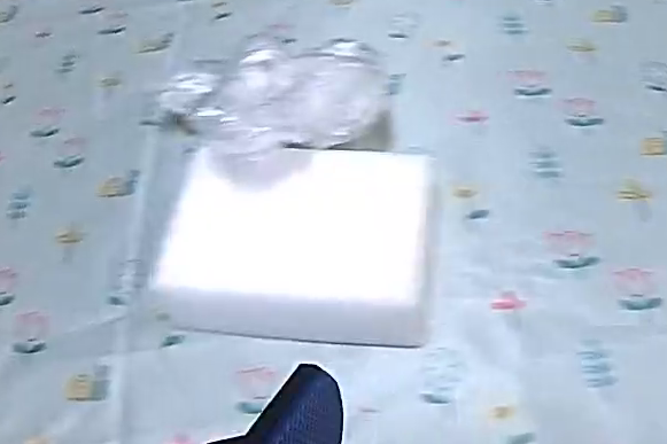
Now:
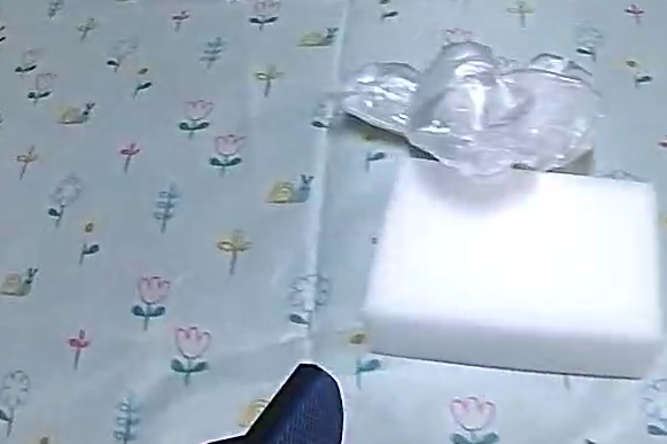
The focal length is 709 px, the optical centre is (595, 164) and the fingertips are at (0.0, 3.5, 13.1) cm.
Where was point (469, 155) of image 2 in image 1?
[230, 135]
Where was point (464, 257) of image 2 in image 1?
[240, 233]
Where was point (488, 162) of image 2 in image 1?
[250, 141]
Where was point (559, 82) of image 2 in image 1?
[342, 63]
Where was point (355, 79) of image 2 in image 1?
[174, 77]
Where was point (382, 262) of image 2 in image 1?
[170, 242]
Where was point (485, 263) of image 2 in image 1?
[257, 238]
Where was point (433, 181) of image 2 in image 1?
[219, 164]
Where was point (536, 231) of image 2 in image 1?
[308, 205]
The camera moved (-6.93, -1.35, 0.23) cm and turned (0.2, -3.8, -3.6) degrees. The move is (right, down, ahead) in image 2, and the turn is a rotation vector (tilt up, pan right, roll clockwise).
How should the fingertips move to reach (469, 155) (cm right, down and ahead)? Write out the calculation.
Match in image 1: (230, 135)
Lens distortion: too large to triangulate
Depth by eye ≈ 24.8 cm
Right of the camera = (x − centre x) × depth ÷ focal length = (469 − 595) × 24.8 ÷ 709 = -4.4 cm
Down from the camera = (y − centre y) × depth ÷ focal length = (155 − 164) × 24.8 ÷ 709 = -0.3 cm
From the fingertips = (right, down, depth) − fingertips = (-4.4, -0.3, 24.8) − (0.0, 3.5, 13.1) = (-4.4, -3.8, 11.7) cm
Would the fingertips close on that exact spot? no
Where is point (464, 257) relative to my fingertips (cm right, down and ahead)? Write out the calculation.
Match in image 1: (240, 233)
Lens distortion: too large to triangulate
Depth by eye ≈ 24.0 cm
Right of the camera = (x − centre x) × depth ÷ focal length = (464 − 595) × 24.0 ÷ 709 = -4.4 cm
Down from the camera = (y − centre y) × depth ÷ focal length = (257 − 164) × 24.0 ÷ 709 = 3.1 cm
From the fingertips = (right, down, depth) − fingertips = (-4.4, 3.1, 24.0) − (0.0, 3.5, 13.1) = (-4.4, -0.4, 10.9) cm
Would the fingertips close on that exact spot? no
